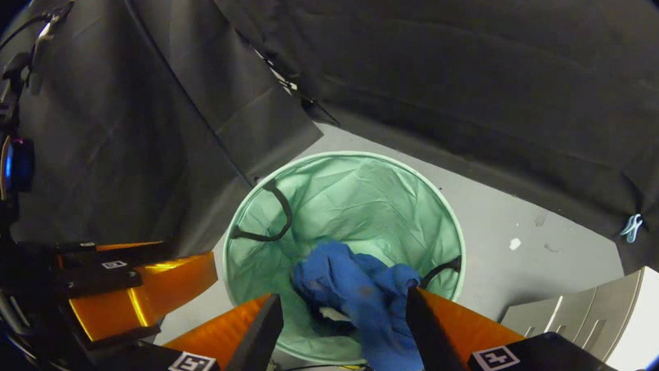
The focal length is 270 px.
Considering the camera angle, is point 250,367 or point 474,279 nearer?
point 250,367

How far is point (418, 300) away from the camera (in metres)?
0.140

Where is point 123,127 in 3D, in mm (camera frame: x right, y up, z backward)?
(-669, 213, -629)

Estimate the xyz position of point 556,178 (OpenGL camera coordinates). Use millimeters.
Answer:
(755, 29, -623)

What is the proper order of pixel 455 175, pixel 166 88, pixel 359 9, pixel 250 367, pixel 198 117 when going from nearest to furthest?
pixel 250 367 < pixel 359 9 < pixel 166 88 < pixel 198 117 < pixel 455 175

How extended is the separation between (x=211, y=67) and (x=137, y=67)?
9.92 inches

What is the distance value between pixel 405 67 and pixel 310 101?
387mm

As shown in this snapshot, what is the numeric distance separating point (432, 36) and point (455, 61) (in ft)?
0.315

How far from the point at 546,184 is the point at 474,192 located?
28.9 centimetres

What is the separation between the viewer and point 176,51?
1.996ft

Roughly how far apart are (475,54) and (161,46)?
881 millimetres

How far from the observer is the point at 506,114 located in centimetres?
58.4

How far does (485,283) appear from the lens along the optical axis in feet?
2.250

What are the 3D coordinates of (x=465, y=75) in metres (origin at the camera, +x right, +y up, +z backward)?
(0.355, 0.332, -0.564)

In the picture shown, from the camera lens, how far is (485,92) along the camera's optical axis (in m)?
0.570

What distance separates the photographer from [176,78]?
0.652 m

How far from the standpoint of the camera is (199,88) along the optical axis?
705 millimetres

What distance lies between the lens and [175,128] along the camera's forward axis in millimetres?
732

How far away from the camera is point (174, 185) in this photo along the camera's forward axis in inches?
32.54

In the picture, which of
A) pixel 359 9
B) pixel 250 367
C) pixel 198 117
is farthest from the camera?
pixel 198 117

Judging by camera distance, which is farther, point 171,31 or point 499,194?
point 499,194

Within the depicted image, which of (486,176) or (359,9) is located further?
(486,176)

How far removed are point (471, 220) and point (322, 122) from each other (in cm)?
69.4
